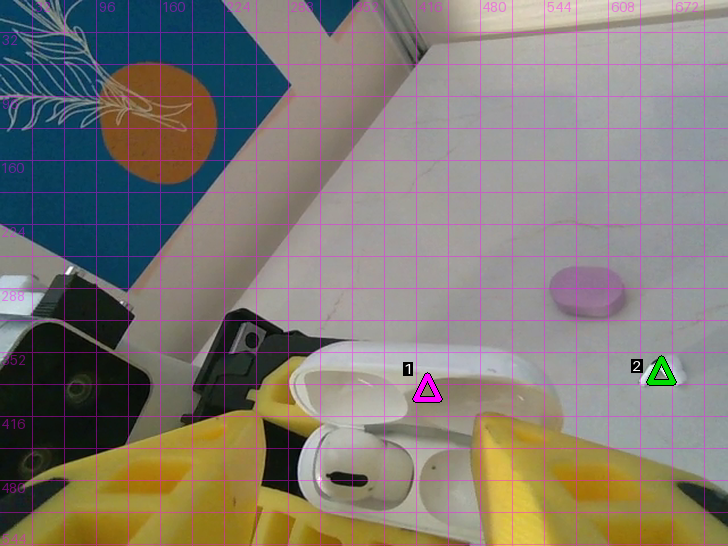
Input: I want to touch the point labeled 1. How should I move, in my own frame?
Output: Right 0.012 m / up 0.010 m / forward 0.003 m
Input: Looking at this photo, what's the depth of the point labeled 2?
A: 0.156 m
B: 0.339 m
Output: B: 0.339 m
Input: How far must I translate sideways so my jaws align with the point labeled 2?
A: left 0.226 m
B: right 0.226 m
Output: B: right 0.226 m
